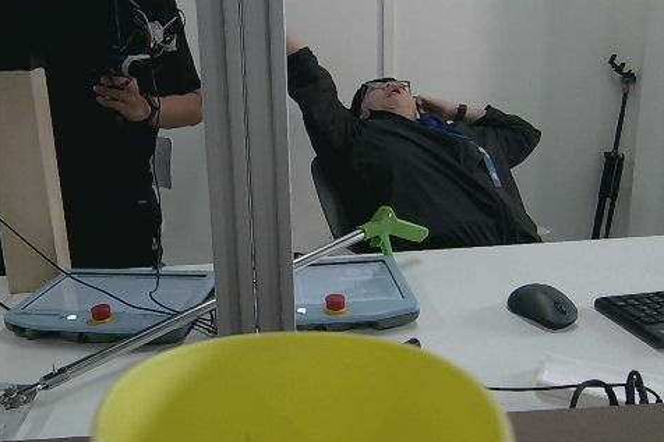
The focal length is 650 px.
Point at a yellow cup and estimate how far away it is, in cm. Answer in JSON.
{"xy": [311, 427], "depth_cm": 13.9}
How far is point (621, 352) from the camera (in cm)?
83.8
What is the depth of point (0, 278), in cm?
124.4
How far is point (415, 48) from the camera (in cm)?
237.9
